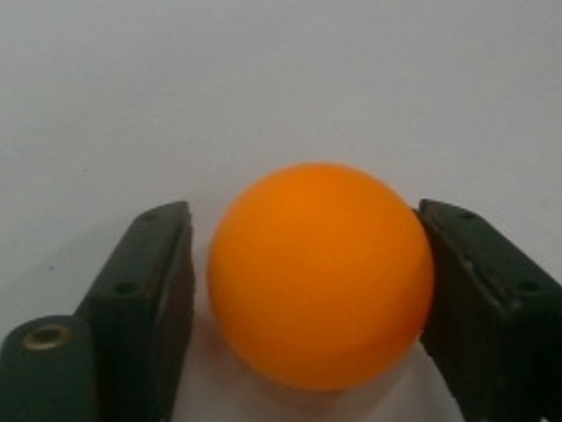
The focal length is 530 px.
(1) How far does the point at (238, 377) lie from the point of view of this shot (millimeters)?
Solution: 103
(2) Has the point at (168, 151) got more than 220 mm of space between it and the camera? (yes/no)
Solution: No.
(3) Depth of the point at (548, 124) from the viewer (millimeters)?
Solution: 157
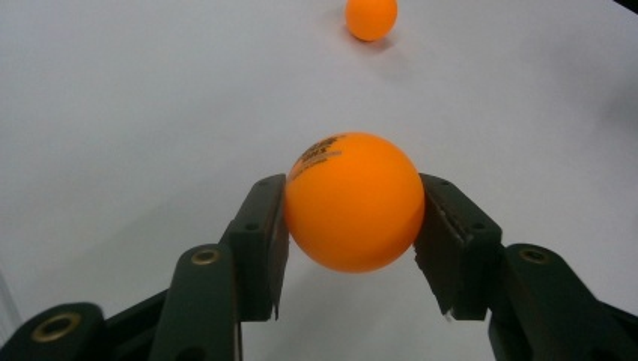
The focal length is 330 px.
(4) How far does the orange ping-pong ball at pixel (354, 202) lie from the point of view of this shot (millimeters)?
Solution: 69
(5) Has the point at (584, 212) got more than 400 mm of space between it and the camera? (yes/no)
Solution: No.
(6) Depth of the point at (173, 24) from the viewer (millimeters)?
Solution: 229
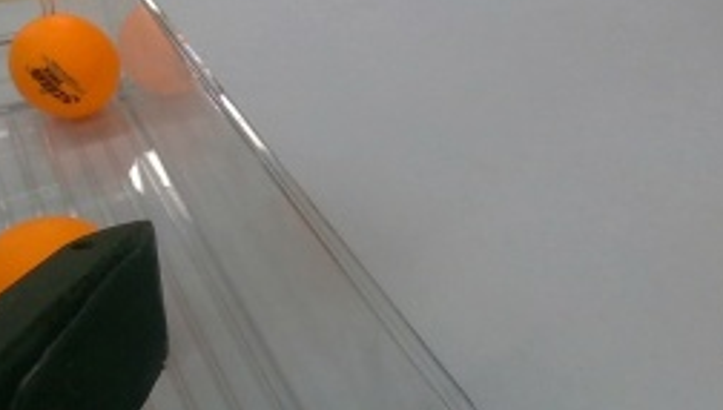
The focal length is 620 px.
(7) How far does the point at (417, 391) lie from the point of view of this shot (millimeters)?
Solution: 179
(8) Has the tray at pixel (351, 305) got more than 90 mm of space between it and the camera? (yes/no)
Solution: Yes.
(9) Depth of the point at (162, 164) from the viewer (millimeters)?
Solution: 247
